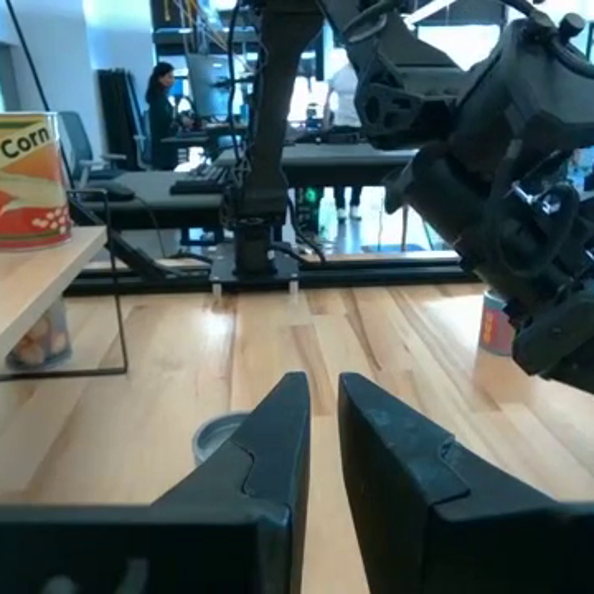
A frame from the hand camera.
Would the gripper have to move left or right to meet the can located at (x=12, y=146)?
left

How far in front of the tool tip does the can located at (x=12, y=146) sit along the gripper's axis, ignoring sideways offset? (in centimeters)
29.5

